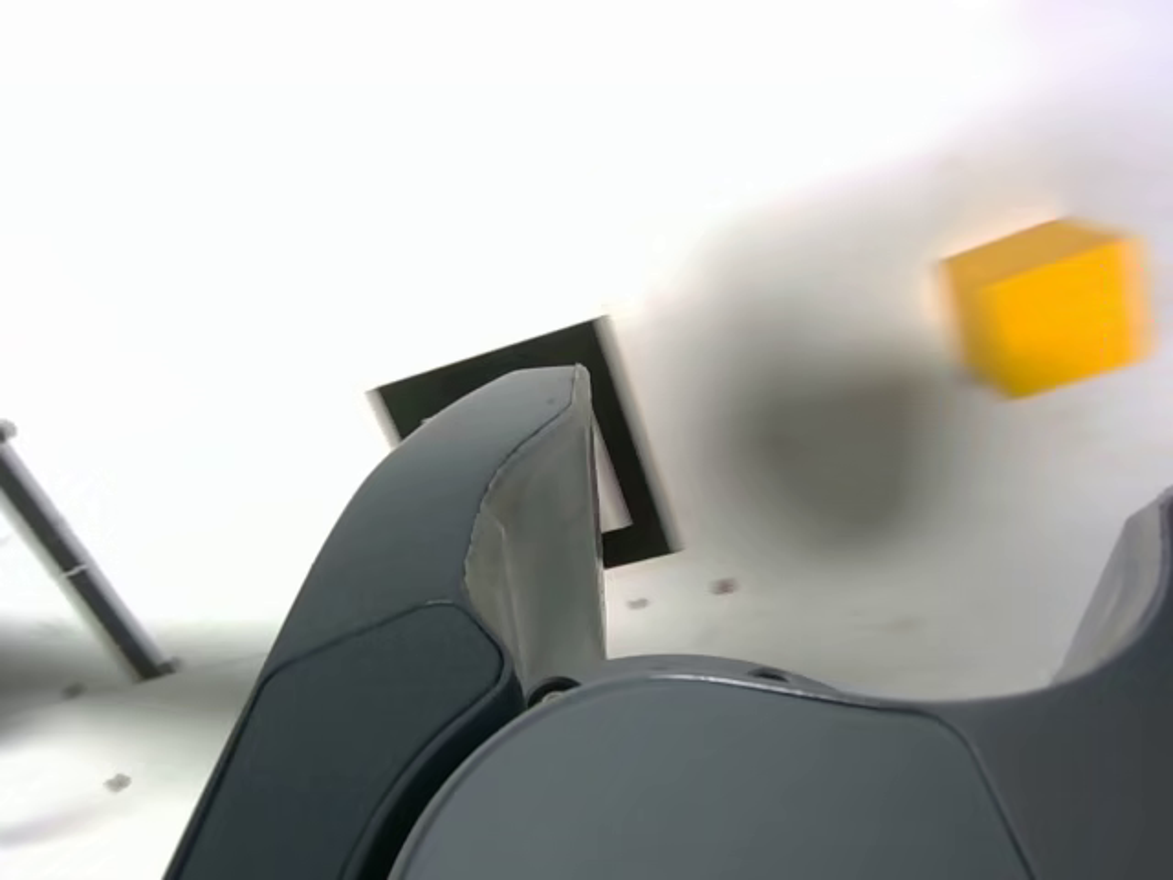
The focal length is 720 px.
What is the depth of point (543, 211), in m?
0.253
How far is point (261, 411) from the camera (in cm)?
29.5
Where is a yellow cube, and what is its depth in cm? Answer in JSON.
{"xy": [1049, 297], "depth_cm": 21.2}
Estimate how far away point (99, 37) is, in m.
0.243
